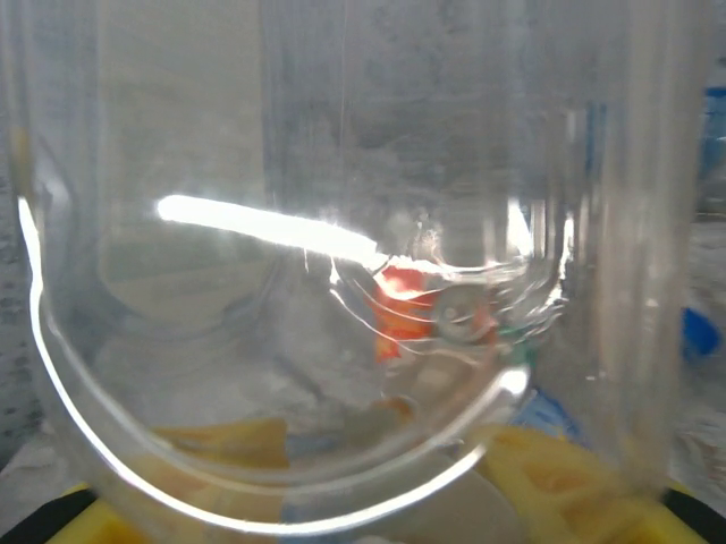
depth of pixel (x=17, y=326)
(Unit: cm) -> 57.6 centimetres
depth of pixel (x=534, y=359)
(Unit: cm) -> 21.1 centimetres
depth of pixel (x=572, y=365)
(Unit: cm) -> 20.9 centimetres
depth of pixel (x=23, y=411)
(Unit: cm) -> 60.6 centimetres
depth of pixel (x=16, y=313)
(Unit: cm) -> 57.1 centimetres
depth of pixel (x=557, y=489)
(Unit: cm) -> 6.6 centimetres
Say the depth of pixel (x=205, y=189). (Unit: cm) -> 24.2 centimetres
